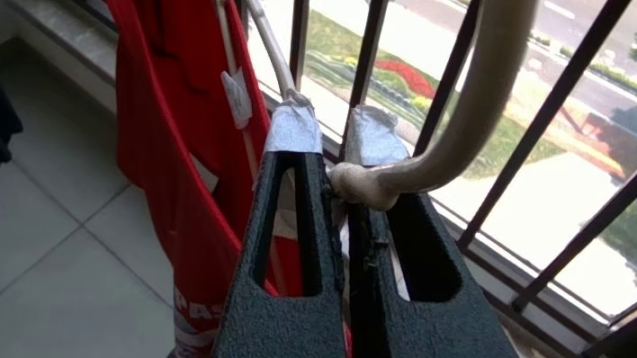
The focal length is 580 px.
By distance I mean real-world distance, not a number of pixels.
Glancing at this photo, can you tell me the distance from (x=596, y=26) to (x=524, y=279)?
0.499m

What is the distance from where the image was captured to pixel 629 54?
0.651 metres

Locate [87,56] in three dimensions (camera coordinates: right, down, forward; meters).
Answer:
(-0.556, -0.296, 1.376)

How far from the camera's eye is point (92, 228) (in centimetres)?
141.0

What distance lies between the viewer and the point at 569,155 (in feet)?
2.615

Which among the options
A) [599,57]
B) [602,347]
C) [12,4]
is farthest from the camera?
[12,4]

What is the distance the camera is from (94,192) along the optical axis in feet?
4.798

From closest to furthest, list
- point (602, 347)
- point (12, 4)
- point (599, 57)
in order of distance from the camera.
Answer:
point (599, 57) < point (602, 347) < point (12, 4)

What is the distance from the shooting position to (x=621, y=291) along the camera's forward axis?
946 millimetres

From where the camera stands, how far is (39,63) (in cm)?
165.8

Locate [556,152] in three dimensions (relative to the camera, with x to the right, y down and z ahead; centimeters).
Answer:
(32.2, -3.6, 80.7)

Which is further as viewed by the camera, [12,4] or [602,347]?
[12,4]

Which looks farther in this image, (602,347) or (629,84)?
(602,347)

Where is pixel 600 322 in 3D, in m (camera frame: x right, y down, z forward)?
(0.457, 0.231, 0.985)

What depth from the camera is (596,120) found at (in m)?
0.736

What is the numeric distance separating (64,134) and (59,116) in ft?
0.208

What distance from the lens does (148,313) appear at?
4.303 ft

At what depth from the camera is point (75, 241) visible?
1.392 meters

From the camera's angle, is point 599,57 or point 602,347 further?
point 602,347

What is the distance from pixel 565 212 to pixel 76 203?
111.9 cm

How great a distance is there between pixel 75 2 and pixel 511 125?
1124 mm

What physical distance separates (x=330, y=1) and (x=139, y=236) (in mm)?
788

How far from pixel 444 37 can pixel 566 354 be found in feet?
1.819
